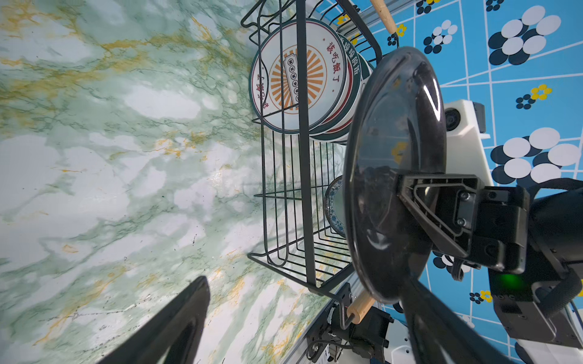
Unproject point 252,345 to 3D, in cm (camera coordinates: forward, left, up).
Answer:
(35.9, 8.6, -28.9)

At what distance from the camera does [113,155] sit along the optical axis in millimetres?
229

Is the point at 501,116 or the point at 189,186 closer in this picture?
the point at 189,186

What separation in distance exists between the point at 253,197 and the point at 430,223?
29.0 cm

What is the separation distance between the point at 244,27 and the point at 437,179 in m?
0.40

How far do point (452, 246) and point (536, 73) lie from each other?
596mm

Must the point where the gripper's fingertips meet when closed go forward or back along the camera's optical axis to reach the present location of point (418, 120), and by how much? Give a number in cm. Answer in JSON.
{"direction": "forward", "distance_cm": 7.7}

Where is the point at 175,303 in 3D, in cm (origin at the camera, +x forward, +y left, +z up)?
(7.4, 4.6, -4.5)

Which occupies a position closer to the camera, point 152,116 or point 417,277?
point 417,277

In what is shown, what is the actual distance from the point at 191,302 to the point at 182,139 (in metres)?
0.26

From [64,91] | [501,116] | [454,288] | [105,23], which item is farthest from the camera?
[454,288]

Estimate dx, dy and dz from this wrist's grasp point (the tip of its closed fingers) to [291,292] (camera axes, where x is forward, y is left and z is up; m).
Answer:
(0.346, 0.022, -0.195)

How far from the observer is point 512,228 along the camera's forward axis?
0.15m

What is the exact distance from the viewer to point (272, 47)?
0.36m

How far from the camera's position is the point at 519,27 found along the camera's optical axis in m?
0.47

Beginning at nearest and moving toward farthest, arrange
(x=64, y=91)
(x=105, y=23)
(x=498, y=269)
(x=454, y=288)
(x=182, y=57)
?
(x=498, y=269) → (x=64, y=91) → (x=105, y=23) → (x=182, y=57) → (x=454, y=288)

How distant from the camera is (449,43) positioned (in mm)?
559

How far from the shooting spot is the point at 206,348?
0.30 meters

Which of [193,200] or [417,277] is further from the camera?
[193,200]

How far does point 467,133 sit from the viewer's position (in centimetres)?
19.6

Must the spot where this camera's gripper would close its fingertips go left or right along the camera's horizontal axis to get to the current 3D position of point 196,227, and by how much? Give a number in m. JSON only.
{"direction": "left", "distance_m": 0.152}

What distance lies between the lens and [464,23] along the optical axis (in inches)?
21.00

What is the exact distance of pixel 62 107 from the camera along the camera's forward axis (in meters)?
0.20

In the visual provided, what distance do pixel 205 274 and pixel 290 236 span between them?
0.616ft

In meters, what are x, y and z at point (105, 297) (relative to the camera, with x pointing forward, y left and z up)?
(0.219, 0.210, -0.127)

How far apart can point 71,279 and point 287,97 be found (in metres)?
0.34

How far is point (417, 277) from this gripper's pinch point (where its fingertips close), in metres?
0.12
